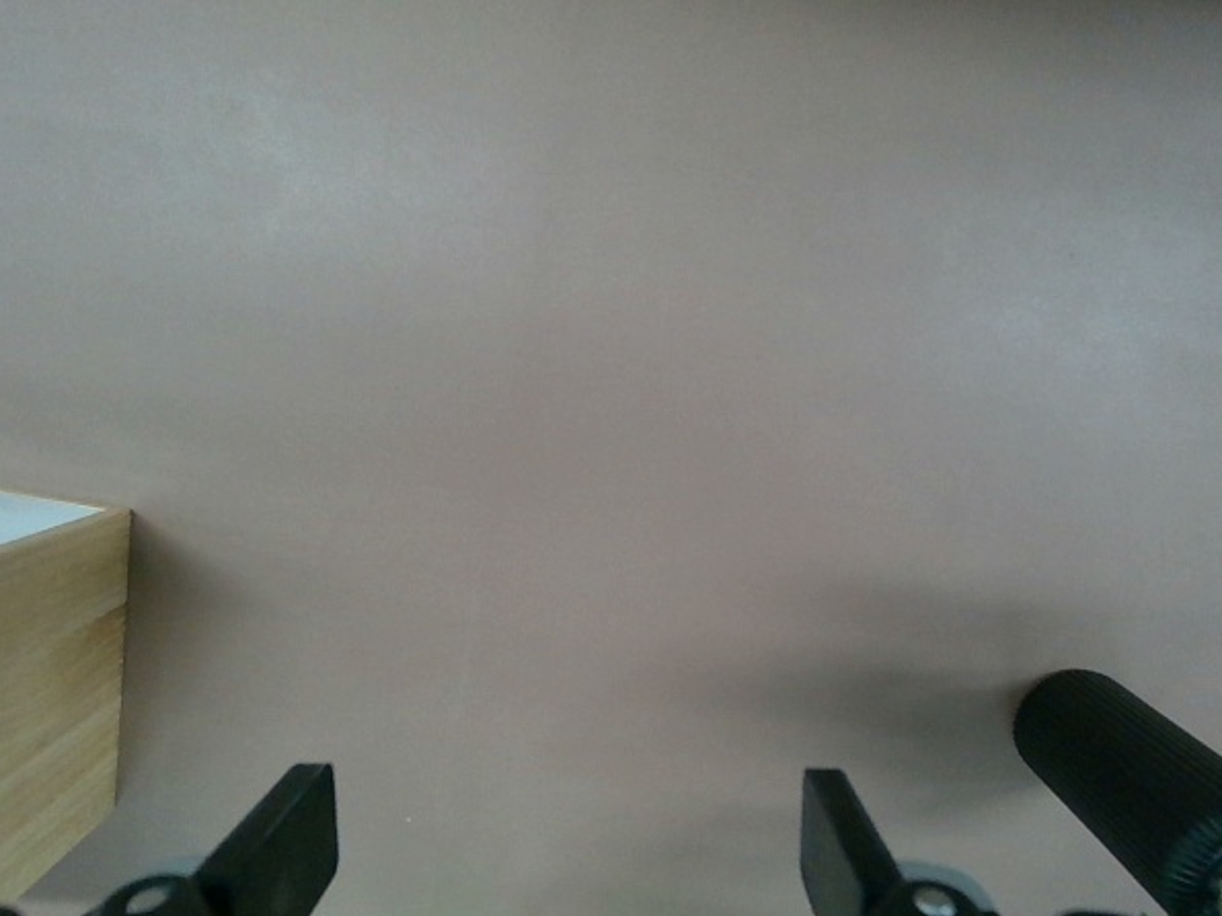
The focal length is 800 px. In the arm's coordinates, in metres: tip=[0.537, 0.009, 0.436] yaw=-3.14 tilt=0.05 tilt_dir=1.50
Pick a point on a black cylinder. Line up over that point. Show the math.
Black cylinder: pixel (1179, 816)
Going straight down, the gripper lands at: (611, 478)
Gap right in the picture ≈ 0.321 m
Gap up in the picture ≈ -0.170 m
Picture right, in the arm's axes = (cos(yaw), sin(yaw)) = (cos(-3.14), sin(-3.14)) = (-1.000, -0.002)
Picture up, in the arm's axes = (-sin(yaw), cos(yaw)) = (0.002, -1.000)
Move = gap right × picture right + gap up × picture up = 0.321 × (-1.000, -0.002) + (-0.170) × (0.002, -1.000) = (-0.321, 0.169) m
Target = tip + move = (0.537, 0.009) + (-0.321, 0.169) = (0.216, 0.178) m
Distance to move = √((-0.321)² + 0.169²) = 0.363 m
Lined up already (within 0.02 m)? 0.363 ≥ 0.02, so no
